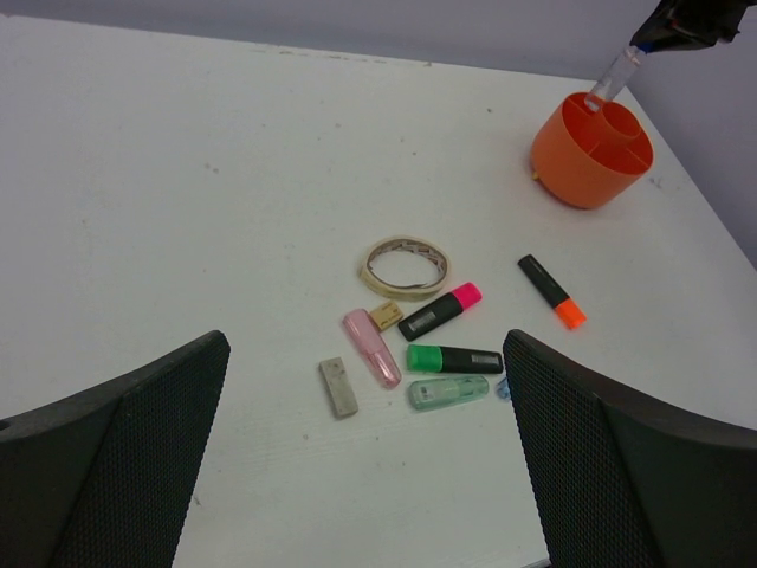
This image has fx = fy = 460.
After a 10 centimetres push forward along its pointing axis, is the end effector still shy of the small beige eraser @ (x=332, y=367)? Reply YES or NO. YES
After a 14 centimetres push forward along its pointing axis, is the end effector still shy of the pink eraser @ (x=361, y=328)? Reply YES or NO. YES
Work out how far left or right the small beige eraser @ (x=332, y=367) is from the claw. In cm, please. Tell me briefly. Close to 4.0 centimetres to the left.
